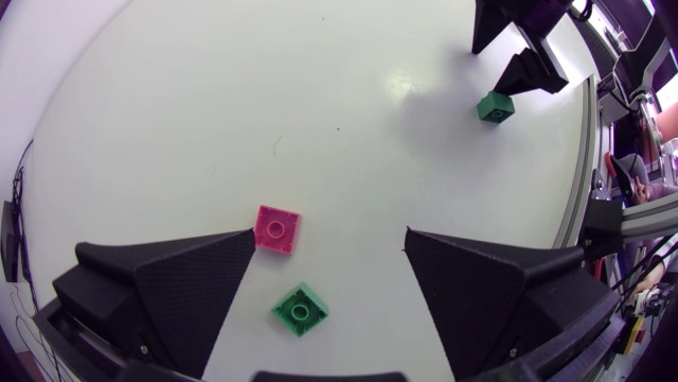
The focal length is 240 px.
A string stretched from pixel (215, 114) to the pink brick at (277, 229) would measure 134 mm.
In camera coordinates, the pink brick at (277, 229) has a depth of 177 mm.
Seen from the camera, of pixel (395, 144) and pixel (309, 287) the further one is pixel (395, 144).
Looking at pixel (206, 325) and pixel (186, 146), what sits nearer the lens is pixel (206, 325).
